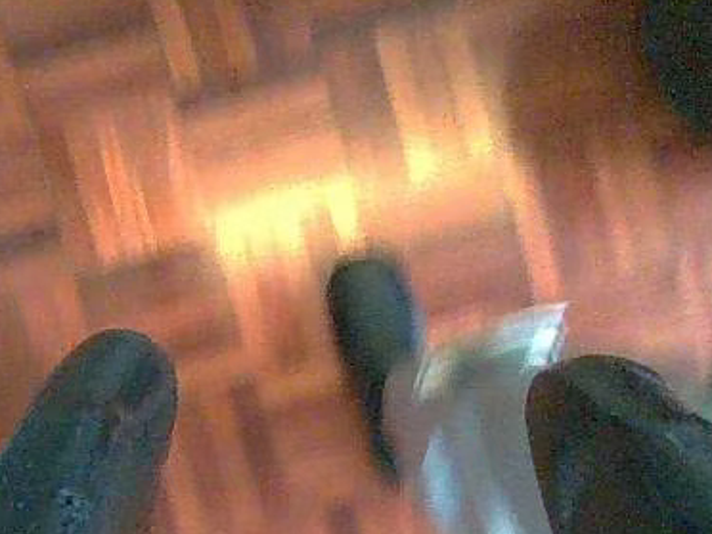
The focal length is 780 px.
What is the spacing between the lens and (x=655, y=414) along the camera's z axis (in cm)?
8.1

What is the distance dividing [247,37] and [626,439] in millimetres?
631

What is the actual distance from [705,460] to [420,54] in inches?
24.99

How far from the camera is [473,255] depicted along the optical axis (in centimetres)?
67.2

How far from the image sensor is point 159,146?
0.652m

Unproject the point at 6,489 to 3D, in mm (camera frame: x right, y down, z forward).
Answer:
(-30, 19, 62)

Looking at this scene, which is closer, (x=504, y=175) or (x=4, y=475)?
(x=4, y=475)

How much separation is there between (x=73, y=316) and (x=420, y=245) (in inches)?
11.78

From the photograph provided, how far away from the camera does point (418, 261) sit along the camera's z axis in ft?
2.188

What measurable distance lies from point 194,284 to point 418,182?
207 millimetres

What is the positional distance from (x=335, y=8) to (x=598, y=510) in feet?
2.089

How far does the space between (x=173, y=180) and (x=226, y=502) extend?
276 mm

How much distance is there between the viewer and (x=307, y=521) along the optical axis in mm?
645

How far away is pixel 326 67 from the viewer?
668 millimetres

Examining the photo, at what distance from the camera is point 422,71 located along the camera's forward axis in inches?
26.62

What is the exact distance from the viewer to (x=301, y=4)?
2.191 ft

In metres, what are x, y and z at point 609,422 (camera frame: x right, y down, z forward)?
(0.026, 0.016, 0.082)

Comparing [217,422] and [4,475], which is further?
[217,422]

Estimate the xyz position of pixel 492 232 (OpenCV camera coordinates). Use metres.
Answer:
(0.113, -0.028, 0.675)

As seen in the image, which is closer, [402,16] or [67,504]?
[67,504]

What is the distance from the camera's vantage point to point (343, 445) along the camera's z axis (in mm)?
651
